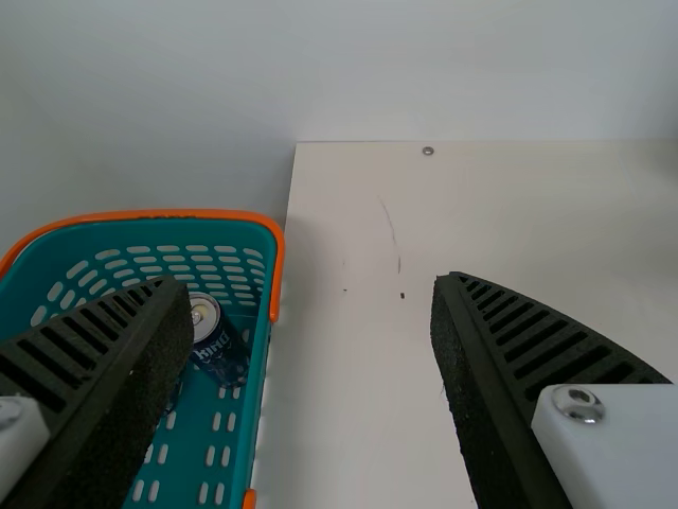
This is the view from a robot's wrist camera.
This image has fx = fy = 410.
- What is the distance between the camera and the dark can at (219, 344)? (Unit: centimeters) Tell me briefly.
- The dark can at (219, 344) is at a depth of 40.9 centimeters.
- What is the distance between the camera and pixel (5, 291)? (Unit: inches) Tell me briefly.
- Looking through the camera, pixel (5, 291) is about 14.7 inches away.
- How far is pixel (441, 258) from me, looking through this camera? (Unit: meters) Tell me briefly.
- From the viewpoint of this photo, pixel (441, 258) is 0.434 meters away.
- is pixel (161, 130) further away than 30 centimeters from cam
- yes
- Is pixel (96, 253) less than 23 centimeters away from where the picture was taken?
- no
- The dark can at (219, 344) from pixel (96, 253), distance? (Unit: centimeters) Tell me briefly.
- The straight-line distance between the dark can at (219, 344) and pixel (96, 253) is 18.3 centimeters.
